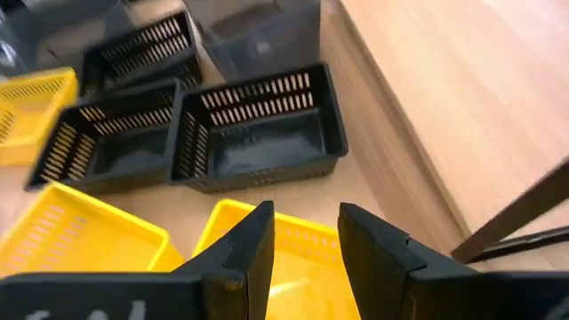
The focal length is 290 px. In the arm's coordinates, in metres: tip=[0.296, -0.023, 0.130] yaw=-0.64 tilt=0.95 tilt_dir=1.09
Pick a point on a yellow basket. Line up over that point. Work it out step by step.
Yellow basket: at (311, 294)
Where the gripper would land: (335, 282)
Offset right in the picture ≈ -0.020 m
Offset up in the picture ≈ -0.009 m
Picture right, in the arm's axes = (cos(yaw), sin(yaw)) = (cos(-0.64), sin(-0.64)) = (0.802, -0.597)
Picture up, in the arm's axes = (-sin(yaw), cos(yaw)) = (0.597, 0.802)
Move = offset right × picture right + offset up × picture up = -0.020 × (0.802, -0.597) + (-0.009) × (0.597, 0.802) = (-0.021, 0.005) m
Target = tip + move = (0.296, -0.023) + (-0.021, 0.005) = (0.275, -0.018) m
Distance to move = √((-0.021)² + 0.005²) = 0.022 m
Lined up to begin with (within 0.02 m)? 0.022 ≥ 0.02, so no
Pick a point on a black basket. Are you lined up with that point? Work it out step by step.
Black basket: at (258, 136)
Where the gripper would land: (335, 282)
Offset right in the picture ≈ -0.070 m
Offset up in the picture ≈ 0.151 m
Picture right, in the arm's axes = (cos(yaw), sin(yaw)) = (cos(-0.64), sin(-0.64)) = (0.802, -0.597)
Picture up, in the arm's axes = (-sin(yaw), cos(yaw)) = (0.597, 0.802)
Move = offset right × picture right + offset up × picture up = -0.070 × (0.802, -0.597) + 0.151 × (0.597, 0.802) = (0.034, 0.163) m
Target = tip + move = (0.296, -0.023) + (0.034, 0.163) = (0.330, 0.140) m
Distance to move = √(0.034² + 0.163²) = 0.167 m
Lined up (within 0.02 m)? 0.167 ≥ 0.02, so no
